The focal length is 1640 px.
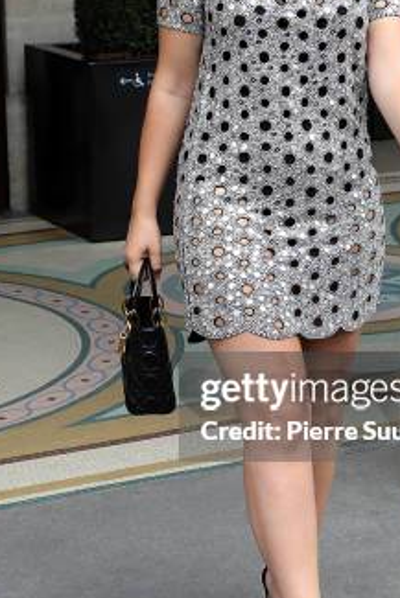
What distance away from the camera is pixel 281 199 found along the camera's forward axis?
2872 millimetres

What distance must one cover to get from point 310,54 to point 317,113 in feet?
0.34

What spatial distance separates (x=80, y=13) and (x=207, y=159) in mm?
4069

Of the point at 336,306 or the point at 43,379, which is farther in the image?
the point at 43,379

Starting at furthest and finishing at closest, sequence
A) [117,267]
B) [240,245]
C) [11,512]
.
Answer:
[117,267] > [11,512] > [240,245]

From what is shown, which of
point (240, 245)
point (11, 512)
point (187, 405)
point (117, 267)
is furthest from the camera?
point (117, 267)

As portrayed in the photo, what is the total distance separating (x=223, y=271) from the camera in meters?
2.83

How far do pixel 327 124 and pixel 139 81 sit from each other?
12.7ft

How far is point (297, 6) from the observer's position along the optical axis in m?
2.81

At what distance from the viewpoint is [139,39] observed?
22.0 ft

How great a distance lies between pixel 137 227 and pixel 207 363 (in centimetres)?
217

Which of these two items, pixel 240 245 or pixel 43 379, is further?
pixel 43 379

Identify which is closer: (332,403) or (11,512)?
(332,403)

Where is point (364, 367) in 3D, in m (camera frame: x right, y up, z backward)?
(0.50, -0.21, -5.02)

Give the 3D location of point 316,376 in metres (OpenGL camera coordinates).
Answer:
(0.21, -0.14, -3.02)

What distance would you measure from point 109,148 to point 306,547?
4008 millimetres

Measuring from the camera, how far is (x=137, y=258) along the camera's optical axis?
2936 millimetres

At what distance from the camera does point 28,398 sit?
4841 millimetres

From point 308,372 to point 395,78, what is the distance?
0.56 metres

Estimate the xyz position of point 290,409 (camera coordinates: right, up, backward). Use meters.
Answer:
(0.16, -0.19, -2.87)

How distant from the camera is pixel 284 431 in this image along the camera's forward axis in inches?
113

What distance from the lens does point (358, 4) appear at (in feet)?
9.38

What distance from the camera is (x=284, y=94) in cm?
285
